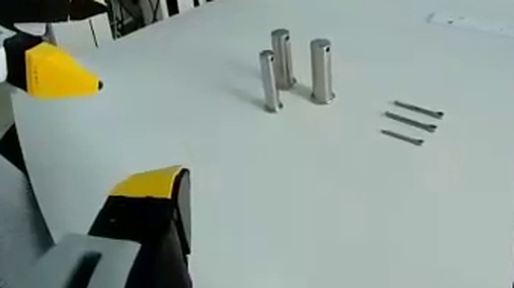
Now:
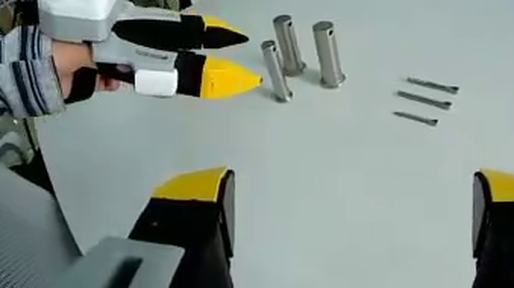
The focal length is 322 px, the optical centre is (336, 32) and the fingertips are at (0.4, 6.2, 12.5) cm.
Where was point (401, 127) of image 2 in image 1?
[388, 145]
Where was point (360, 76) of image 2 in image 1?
[349, 95]
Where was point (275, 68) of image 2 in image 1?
[270, 79]
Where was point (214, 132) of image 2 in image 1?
[200, 134]
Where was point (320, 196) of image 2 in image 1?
[308, 201]
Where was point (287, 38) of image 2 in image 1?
[282, 52]
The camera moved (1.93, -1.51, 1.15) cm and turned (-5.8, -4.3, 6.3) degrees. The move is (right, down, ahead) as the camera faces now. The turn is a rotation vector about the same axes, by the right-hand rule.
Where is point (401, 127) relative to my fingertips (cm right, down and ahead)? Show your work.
In image 1: (388, 145)
Lens distortion: small
With the camera's turn undone = (388, 145) rotated by (5.8, 4.3, -6.3) degrees = (421, 104)
Disparity in y = 104 − 127 = -23 px
Pixels from centre = 104 − 32 = 72 px
Depth = (focal length × move down − pixels from centre × move ahead) / disparity = (322 × (-1.51) − 72 × 1.15) / (-23) = (-486.22 − 82.8) / (-23) = -569.02 / (-23) = 24.7 cm
Right of the camera ≈ 5.2 cm
Down from the camera ≈ 7.7 cm
Offset = (right, down, depth) − fingertips = (5.2, 7.7, 24.7) − (0.4, 6.2, 12.5) = (4.8, 1.5, 12.2) cm
Would the fingertips close on that exact spot? no
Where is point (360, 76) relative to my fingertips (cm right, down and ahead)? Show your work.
In image 1: (349, 95)
Lens distortion: small
With the camera's turn undone = (349, 95) rotated by (5.8, 4.3, -6.3) degrees = (378, 59)
Disparity in x = 378 − 360 = 18 px
Pixels from centre = 378 − 336 = 42 px
Depth = (focal length × move right − pixels from centre × move ahead) / disparity = (322 × 1.93 − 42 × 1.15) / 18 = (621.46 − 48.3) / 18 = 573.16 / 18 = 31.8 cm
Right of the camera = (x − centre x) × depth / focal length = (360 − 336) × 31.8 / 322 = 2.4 cm
Down from the camera = (y − centre y) × depth / focal length = (76 − 32) × 31.8 / 322 = 4.3 cm
Offset = (right, down, depth) − fingertips = (2.4, 4.3, 31.8) − (0.4, 6.2, 12.5) = (2.0, -1.9, 19.3) cm
Would the fingertips close on that exact spot? no
